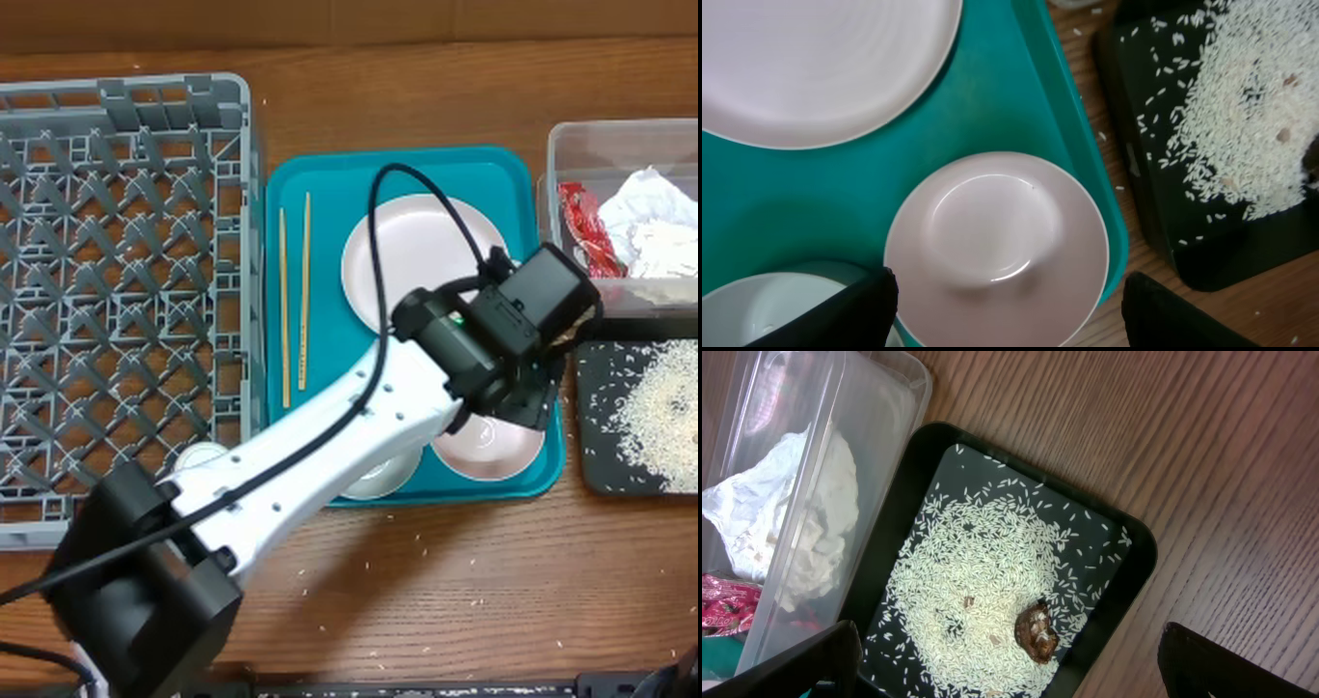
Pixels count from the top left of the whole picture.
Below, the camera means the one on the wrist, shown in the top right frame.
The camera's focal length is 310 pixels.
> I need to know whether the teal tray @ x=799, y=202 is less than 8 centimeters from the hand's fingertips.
No.
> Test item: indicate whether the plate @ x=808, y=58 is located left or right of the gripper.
Left.
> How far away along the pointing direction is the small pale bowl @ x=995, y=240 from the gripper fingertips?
9.9 centimeters.
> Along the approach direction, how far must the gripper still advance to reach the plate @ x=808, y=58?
12.6 centimeters.
